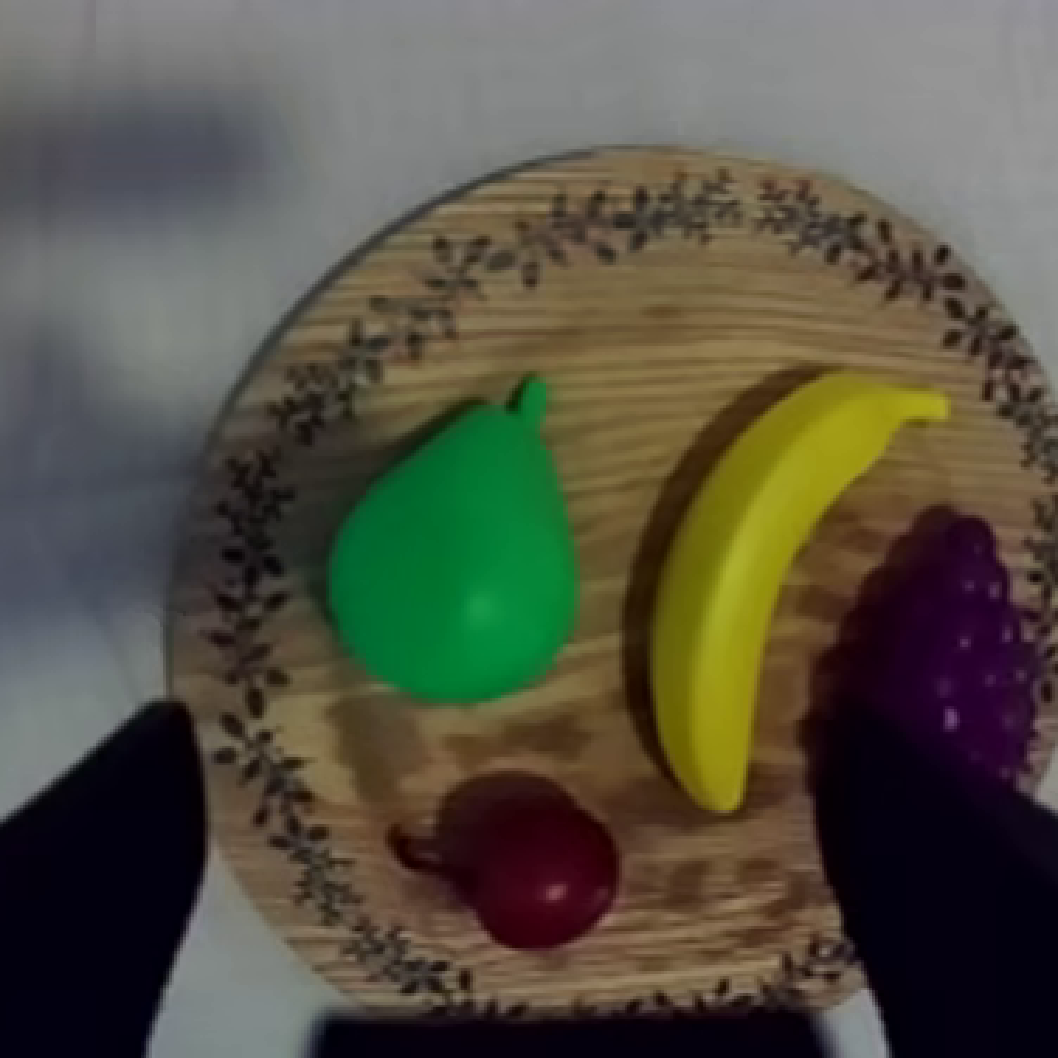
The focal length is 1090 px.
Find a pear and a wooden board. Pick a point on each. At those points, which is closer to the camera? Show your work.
Pear: pixel (451, 552), depth ≈ 29.6 cm
Wooden board: pixel (673, 277), depth ≈ 34.5 cm
Comparison: 29.6 < 34.5
Closer: pear
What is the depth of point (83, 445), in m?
0.324
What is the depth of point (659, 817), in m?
0.381
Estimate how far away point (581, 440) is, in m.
0.350
